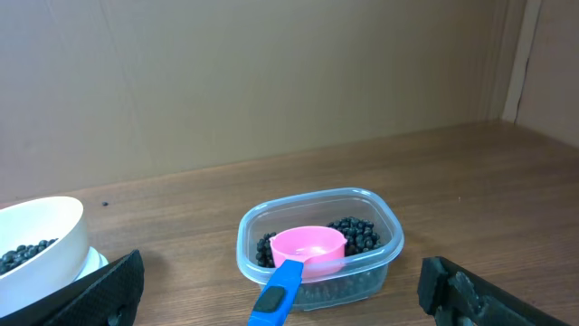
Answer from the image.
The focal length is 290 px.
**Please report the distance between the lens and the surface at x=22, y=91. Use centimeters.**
54.6 cm

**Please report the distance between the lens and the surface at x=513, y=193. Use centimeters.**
41.8 cm

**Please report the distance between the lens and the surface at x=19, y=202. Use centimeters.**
62.3 cm

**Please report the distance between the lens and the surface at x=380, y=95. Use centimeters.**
61.3 cm

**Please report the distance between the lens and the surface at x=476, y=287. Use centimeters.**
7.3 cm

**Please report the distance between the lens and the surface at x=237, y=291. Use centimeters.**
33.2 cm

